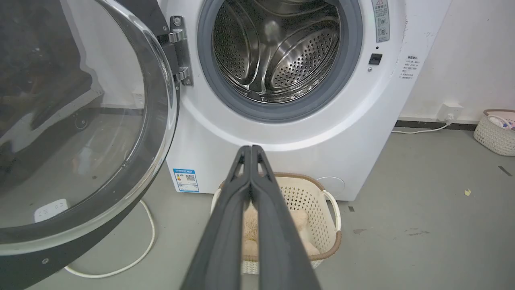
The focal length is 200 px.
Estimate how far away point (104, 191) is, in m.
0.291
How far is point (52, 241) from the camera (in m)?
0.190
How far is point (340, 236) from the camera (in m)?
0.425
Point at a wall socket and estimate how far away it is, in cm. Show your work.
Location: (451, 108)
Endpoints: (438, 112), (461, 112)
Span in pixels = 461 - 438 = 23 px
Real span ≈ 11.0 cm
Depth = focal length * real span / span in pixels = 200 * 11.0 / 23 = 95.7 cm
